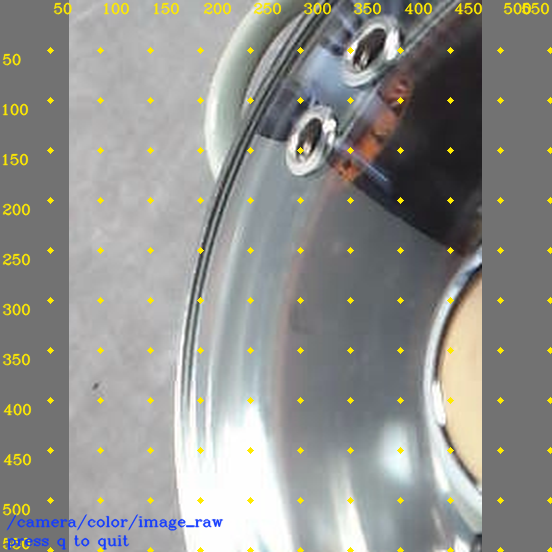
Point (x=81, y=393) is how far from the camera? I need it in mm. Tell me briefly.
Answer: Depth: 450 mm.
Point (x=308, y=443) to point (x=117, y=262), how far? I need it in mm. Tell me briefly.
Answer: ~254 mm
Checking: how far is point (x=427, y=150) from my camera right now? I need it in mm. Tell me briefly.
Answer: 210 mm, roughly.
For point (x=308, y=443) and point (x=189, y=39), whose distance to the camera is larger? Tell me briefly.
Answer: Point (x=189, y=39).
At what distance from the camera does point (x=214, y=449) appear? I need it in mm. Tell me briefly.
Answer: Point (x=214, y=449) sits about 216 mm away.
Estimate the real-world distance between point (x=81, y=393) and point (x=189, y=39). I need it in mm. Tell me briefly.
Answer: Looks like 182 mm.
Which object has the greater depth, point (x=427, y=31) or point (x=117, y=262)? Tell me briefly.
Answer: Point (x=117, y=262) is more distant.
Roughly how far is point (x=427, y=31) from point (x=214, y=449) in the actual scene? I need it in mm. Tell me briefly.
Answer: Best guess: 110 mm.
